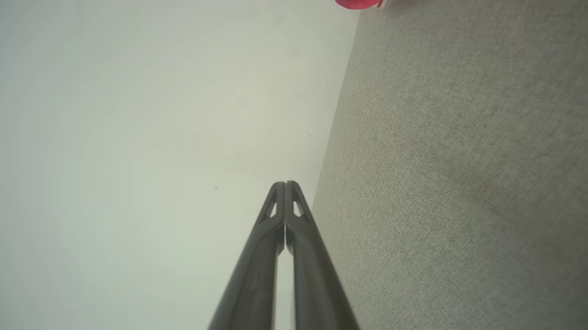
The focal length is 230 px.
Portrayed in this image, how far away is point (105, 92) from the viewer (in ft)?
1.359
